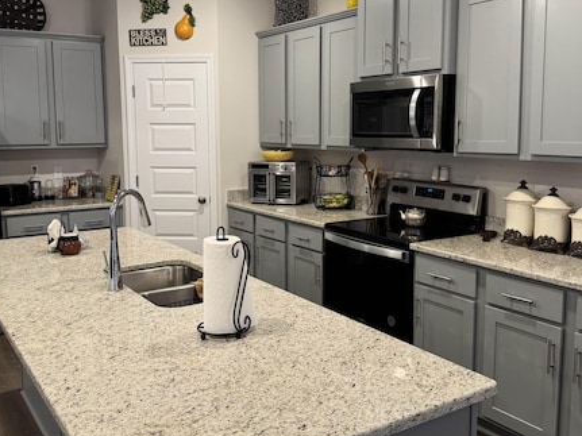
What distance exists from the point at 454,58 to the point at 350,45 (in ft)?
3.12

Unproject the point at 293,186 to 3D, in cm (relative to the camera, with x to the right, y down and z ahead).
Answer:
(2, -24, 465)

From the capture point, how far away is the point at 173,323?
1952 millimetres

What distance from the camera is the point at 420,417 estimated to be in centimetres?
136

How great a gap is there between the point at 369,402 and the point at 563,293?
144cm

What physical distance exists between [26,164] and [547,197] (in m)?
4.24

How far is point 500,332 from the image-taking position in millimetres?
2791

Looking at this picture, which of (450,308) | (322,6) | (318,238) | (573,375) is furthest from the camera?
(322,6)

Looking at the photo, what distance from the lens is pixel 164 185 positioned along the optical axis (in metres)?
4.92

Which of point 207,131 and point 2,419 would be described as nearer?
point 2,419

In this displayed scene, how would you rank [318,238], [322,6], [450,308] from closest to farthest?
[450,308] < [318,238] < [322,6]

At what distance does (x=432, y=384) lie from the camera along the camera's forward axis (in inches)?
59.2

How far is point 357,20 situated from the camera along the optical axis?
12.5 feet

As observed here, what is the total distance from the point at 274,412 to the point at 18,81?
4383mm

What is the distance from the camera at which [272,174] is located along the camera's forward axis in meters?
4.71

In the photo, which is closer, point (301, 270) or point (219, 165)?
point (301, 270)

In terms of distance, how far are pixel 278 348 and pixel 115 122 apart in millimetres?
3804

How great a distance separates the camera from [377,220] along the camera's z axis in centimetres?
396

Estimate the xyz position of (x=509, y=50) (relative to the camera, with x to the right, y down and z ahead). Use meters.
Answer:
(1.08, -0.83, 2.94)

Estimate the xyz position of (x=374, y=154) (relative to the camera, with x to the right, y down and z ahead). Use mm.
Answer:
(607, -462, 4356)

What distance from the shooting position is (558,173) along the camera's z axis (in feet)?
10.3

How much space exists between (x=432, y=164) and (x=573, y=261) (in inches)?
51.9

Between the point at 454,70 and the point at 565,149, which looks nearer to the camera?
the point at 565,149
